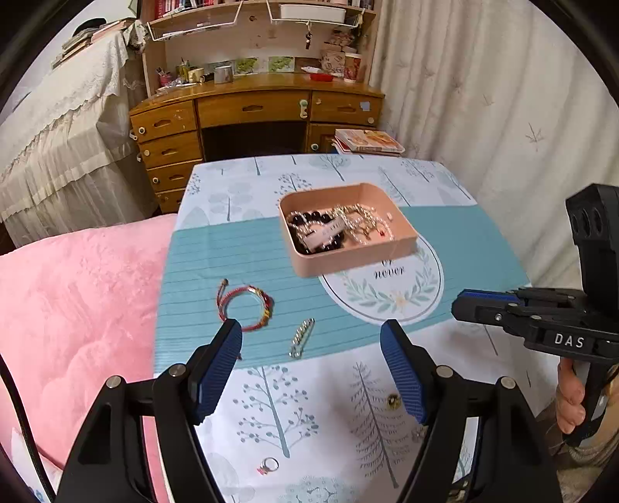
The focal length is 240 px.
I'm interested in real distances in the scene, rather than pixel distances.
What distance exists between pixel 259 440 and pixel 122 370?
0.32m

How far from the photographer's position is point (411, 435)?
0.641 ft

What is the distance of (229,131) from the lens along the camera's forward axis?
113.7 cm

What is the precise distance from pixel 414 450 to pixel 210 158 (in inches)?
50.64

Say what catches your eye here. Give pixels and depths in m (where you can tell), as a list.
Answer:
- gold clip (301, 337): 0.263 m
- gold stud (393, 401): 0.220 m
- pink tray (353, 259): 0.310 m
- curtain (503, 116)
- ring (269, 464)
- wooden desk (255, 116): 0.876 m

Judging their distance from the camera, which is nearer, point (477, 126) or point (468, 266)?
point (468, 266)

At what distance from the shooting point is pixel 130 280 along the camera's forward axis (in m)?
0.42

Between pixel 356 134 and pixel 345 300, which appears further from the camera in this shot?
pixel 356 134

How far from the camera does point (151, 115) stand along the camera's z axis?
0.73 metres

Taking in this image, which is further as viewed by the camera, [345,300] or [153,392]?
[345,300]

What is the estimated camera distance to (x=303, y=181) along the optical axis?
0.45m

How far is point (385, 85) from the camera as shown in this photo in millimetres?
865

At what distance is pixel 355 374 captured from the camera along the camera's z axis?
0.24 metres

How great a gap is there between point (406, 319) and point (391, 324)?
0.658ft

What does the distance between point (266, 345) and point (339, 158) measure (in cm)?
44.1

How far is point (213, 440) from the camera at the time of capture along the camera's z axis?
0.603 feet

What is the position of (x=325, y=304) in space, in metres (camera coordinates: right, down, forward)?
(0.022, 0.051, 0.293)

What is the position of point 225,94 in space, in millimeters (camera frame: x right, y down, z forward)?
(-346, -700, 766)
